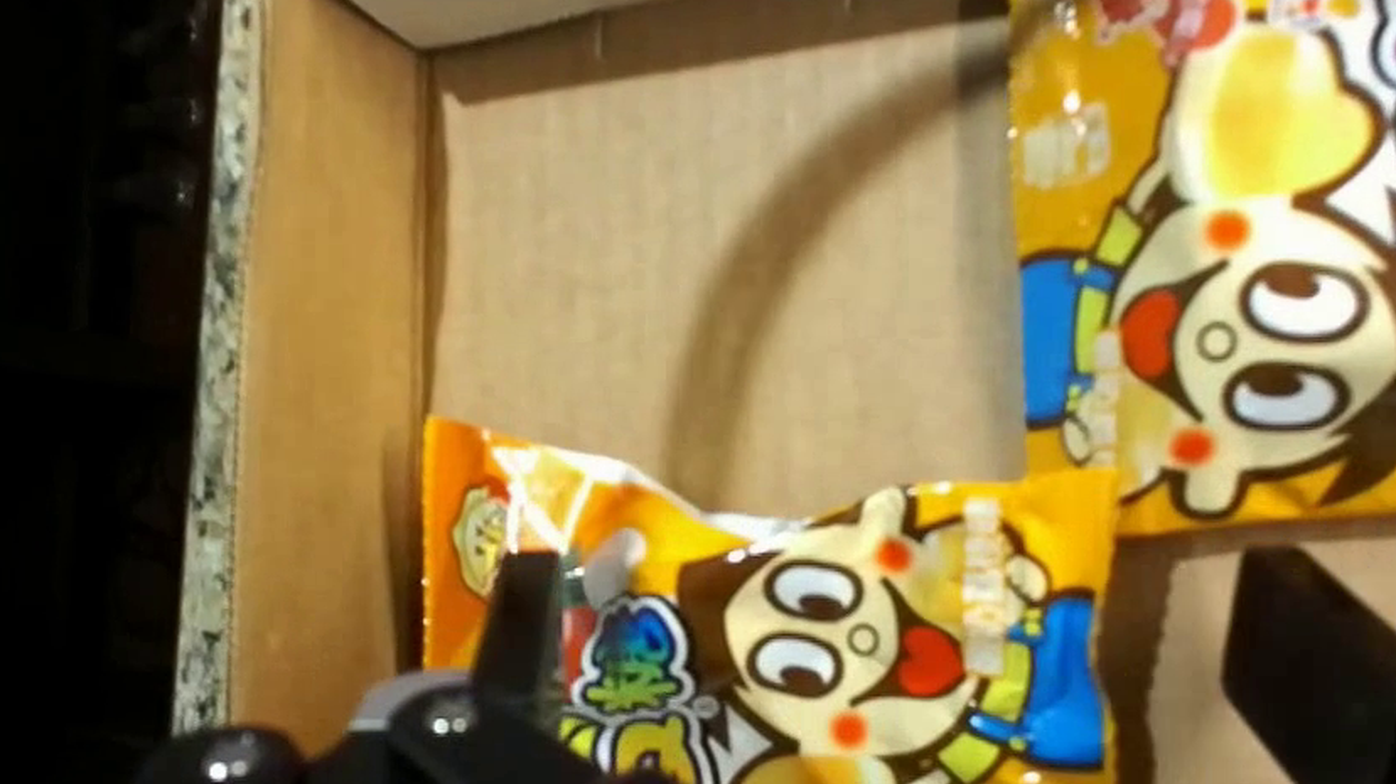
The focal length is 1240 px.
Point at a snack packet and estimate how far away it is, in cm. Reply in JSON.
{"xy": [835, 665], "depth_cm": 18.9}
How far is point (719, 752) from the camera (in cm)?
19.8
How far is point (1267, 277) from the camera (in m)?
0.164
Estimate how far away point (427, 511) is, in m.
0.213
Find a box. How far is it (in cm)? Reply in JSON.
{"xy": [633, 226], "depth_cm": 21.0}
